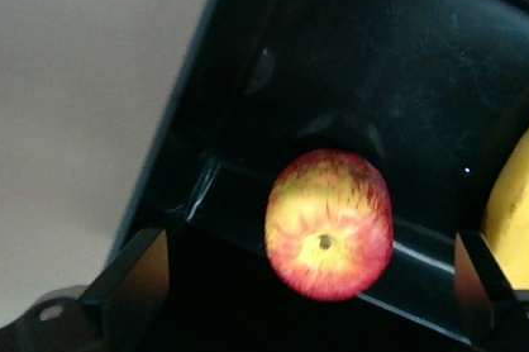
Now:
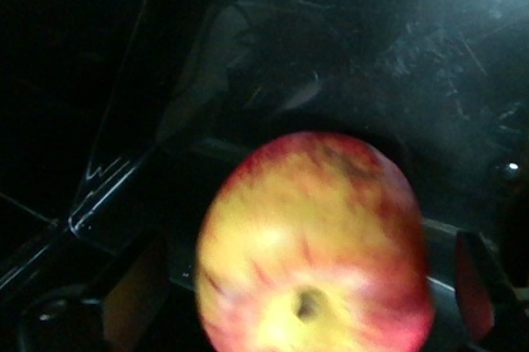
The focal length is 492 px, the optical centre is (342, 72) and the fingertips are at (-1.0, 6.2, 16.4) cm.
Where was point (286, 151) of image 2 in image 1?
[317, 159]
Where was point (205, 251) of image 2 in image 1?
[272, 211]
